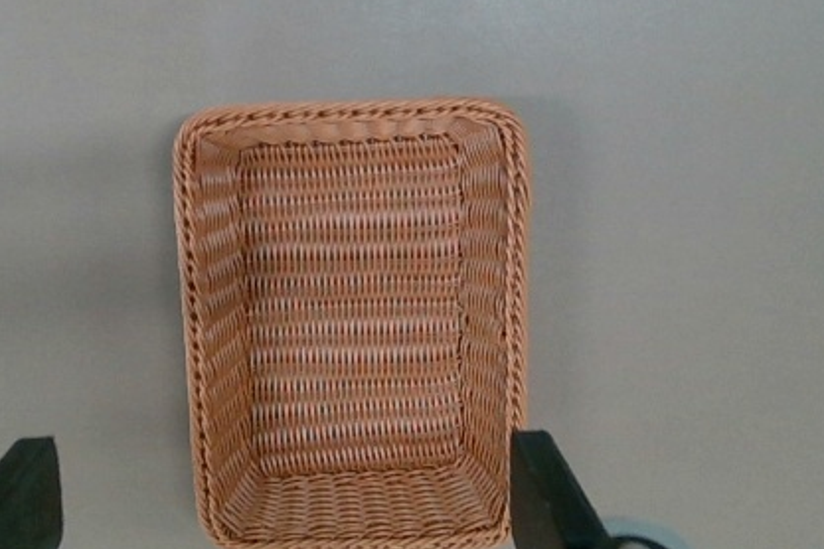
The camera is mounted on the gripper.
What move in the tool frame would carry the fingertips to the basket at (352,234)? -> right: 0.027 meters / down: 0.039 meters / forward: 0.422 meters
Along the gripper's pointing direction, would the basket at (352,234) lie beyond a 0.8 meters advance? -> no
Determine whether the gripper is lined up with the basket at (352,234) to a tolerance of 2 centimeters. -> no
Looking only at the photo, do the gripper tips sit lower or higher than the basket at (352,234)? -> lower
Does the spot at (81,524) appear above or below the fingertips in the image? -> below
